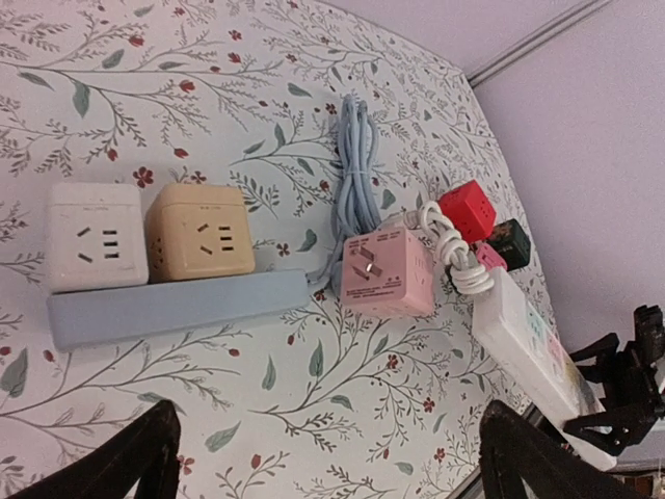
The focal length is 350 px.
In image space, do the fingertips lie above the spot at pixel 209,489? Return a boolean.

true

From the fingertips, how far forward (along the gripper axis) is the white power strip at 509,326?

approx. 13.1 cm

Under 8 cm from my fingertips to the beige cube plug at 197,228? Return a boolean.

false

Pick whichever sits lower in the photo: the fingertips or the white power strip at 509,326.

the fingertips

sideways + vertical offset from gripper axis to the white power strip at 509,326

right: 13.7 cm, then down: 7.1 cm

